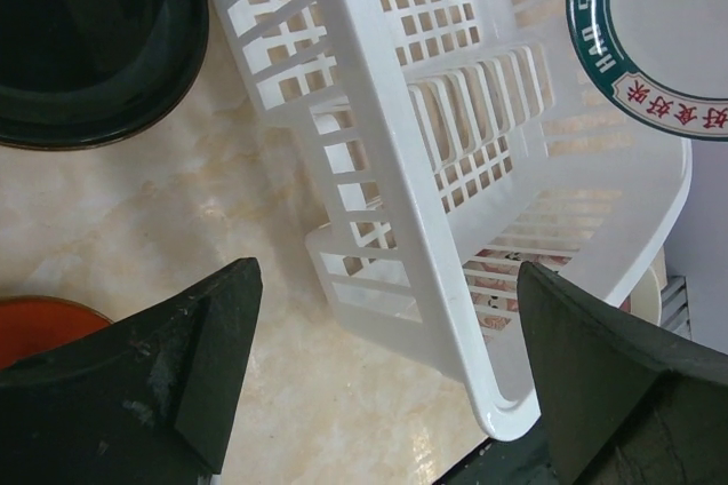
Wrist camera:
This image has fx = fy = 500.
Only counting the approach direction, the black plate at pixel (52, 24) is forward of the fingertip plane by 12.3cm.
Distance from the claw tips to the dish rack at pixel (482, 169) is estimated at 30.1cm.
Laterally, the black plate at pixel (52, 24) lies away from the gripper tips by 15.0cm left.
